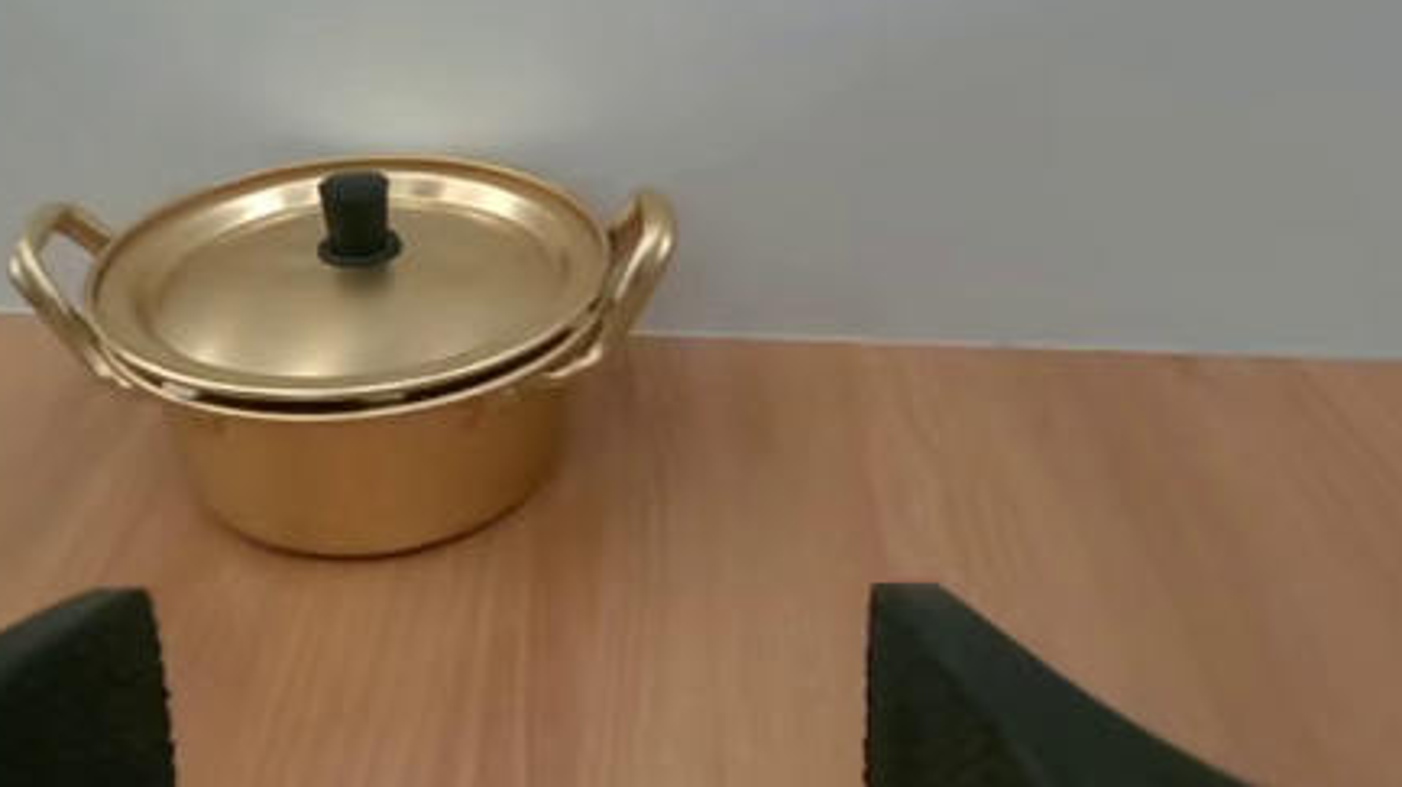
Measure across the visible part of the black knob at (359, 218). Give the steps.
True span ~ 3.1 cm
Edge pixels: (359, 170), (359, 267)
Span in pixels = 267 - 170 = 97 px
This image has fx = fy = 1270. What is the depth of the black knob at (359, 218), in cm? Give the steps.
Distance from the camera = focal length * true span / span in pixels = 1270 * 3.1 / 97 = 40.6 cm
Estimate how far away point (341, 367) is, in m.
0.363
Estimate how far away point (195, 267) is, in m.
0.419
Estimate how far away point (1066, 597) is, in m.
0.390
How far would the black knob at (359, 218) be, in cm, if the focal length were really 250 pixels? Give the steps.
Distance from the camera = focal length * true span / span in pixels = 250 * 3.1 / 97 = 8.0 cm
